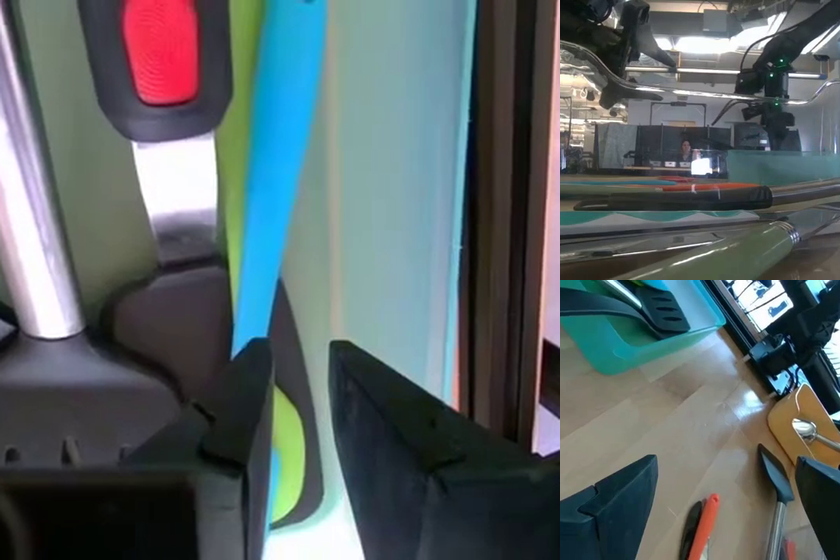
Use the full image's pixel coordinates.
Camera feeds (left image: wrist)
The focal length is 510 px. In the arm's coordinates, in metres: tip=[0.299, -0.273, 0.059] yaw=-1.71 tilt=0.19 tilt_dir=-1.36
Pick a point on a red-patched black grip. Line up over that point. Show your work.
Red-patched black grip: at (159, 55)
Spot straight below the gripper: (262, 290)
Error right in the image ≈ -0.028 m
Error up in the image ≈ 0.061 m
Image right, in the arm's axes = (cos(yaw), sin(yaw)) = (cos(-1.71), sin(-1.71)) = (-0.139, -0.990)
Image up, in the arm's axes = (-sin(yaw), cos(yaw)) = (0.990, -0.139)
Move = error right × image right + error up × image up = -0.028 × (-0.139, -0.990) + 0.061 × (0.990, -0.139) = (0.064, 0.019) m
Target = tip + move = (0.299, -0.273) + (0.064, 0.019) = (0.363, -0.254) m
Distance to move = √(0.064² + 0.019²) = 0.067 m
Lined up already (within 0.02 m)? 0.067 ≥ 0.02, so no
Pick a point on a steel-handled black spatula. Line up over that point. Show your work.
Steel-handled black spatula: at (13, 374)
Spot straight below the gripper: (262, 290)
Error right in the image ≈ -0.076 m
Error up in the image ≈ -0.025 m
Image right, in the arm's axes = (cos(yaw), sin(yaw)) = (cos(-1.71), sin(-1.71)) = (-0.139, -0.990)
Image up, in the arm's axes = (-sin(yaw), cos(yaw)) = (0.990, -0.139)
Move = error right × image right + error up × image up = -0.076 × (-0.139, -0.990) + (-0.025) × (0.990, -0.139) = (-0.014, 0.079) m
Target = tip + move = (0.299, -0.273) + (-0.014, 0.079) = (0.285, -0.194) m
Distance to move = √((-0.014)² + 0.079²) = 0.080 m
Lined up already (within 0.02 m)? 0.080 ≥ 0.02, so no
